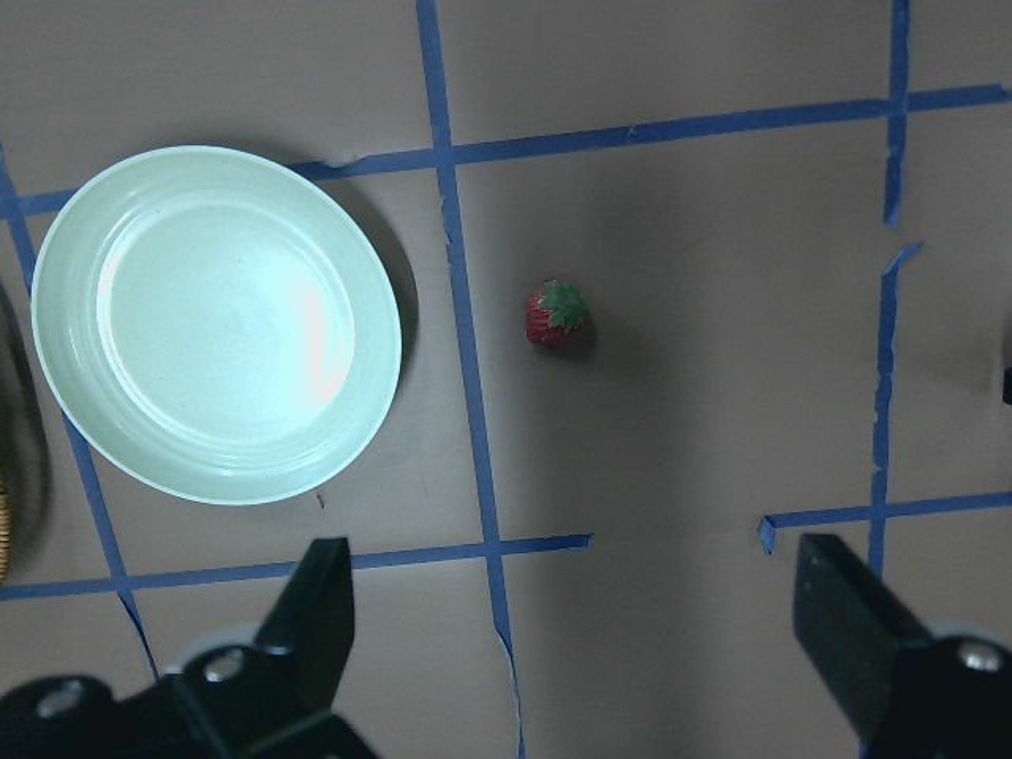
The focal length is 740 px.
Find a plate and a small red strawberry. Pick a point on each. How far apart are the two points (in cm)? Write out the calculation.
Plate: at (215, 324), depth ≈ 41.2 cm
Small red strawberry: at (557, 309), depth ≈ 38.5 cm
Difference in the image plane ≈ 18.9 cm
Depth difference = 41.2 - 38.5 = 2.7 cm
Total distance = sqrt(difference in the image plane^2 + depth difference^2) = sqrt(18.9^2 + 2.7^2) = 19.1 cm
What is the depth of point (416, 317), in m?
0.416
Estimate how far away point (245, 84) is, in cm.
37.9
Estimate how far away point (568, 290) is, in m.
0.395
